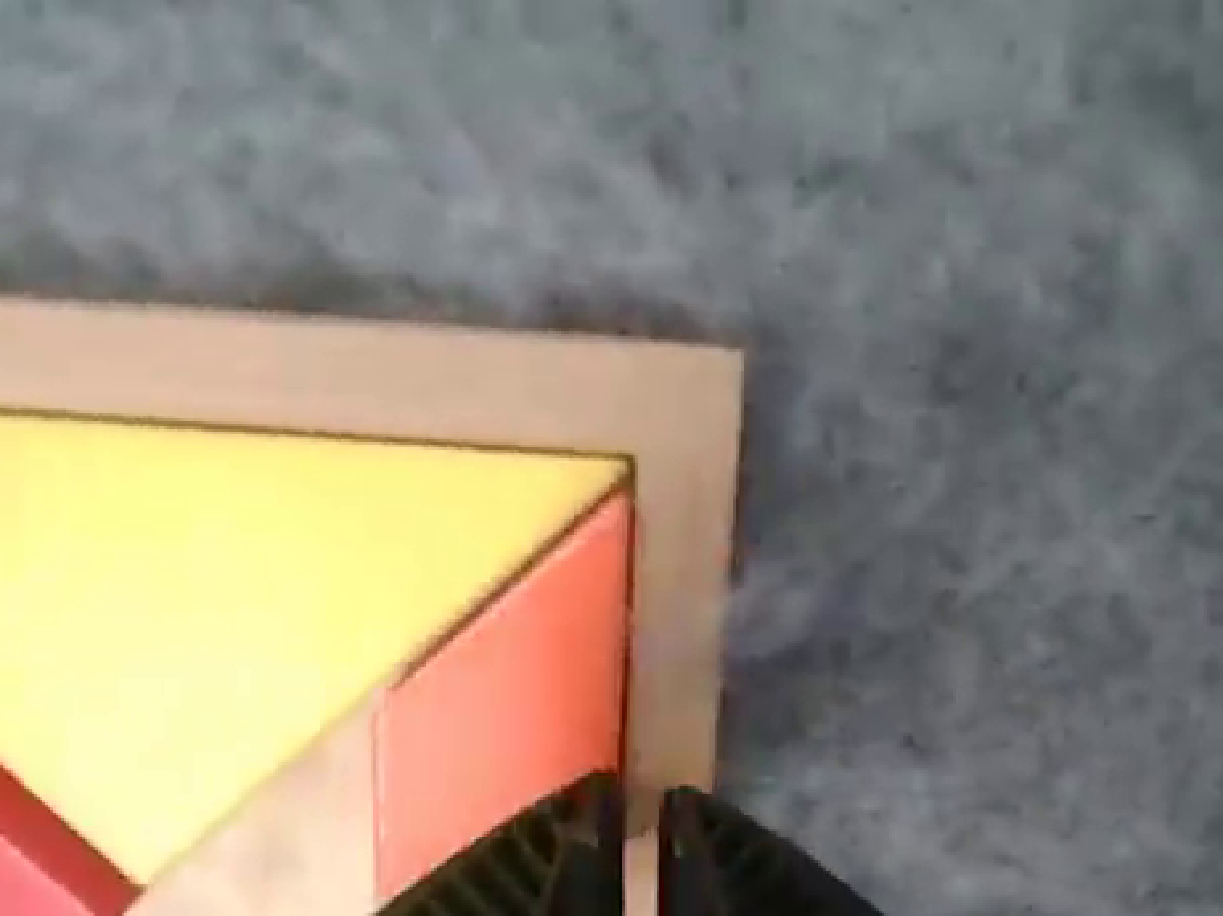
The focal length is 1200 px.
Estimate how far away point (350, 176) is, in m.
0.117
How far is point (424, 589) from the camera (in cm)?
12.1
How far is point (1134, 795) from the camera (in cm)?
13.3
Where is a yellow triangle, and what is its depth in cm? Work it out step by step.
Position in the image: (138, 610)
Edge pixels: (209, 827), (238, 436)
Size in pixels = √((238 - 209)² + (827 - 436)²) = 392 px
Actual size ≈ 4.3 cm
Depth = focal length · actual size / size in pixels = 1200 · 4.3 / 392 = 13.2 cm
